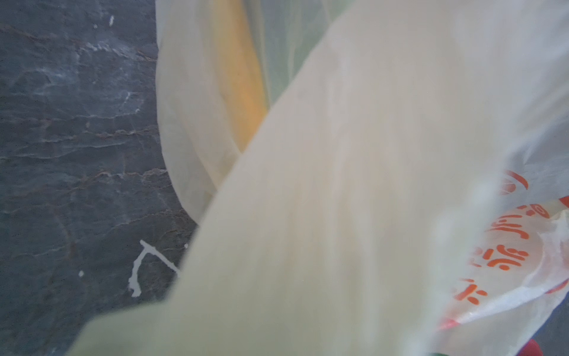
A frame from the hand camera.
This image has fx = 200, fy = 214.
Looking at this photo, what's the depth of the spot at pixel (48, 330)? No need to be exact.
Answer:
0.09 m.
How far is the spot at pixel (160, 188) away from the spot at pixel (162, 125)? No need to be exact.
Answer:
0.03 m.
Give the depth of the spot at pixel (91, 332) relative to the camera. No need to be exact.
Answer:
0.09 m.
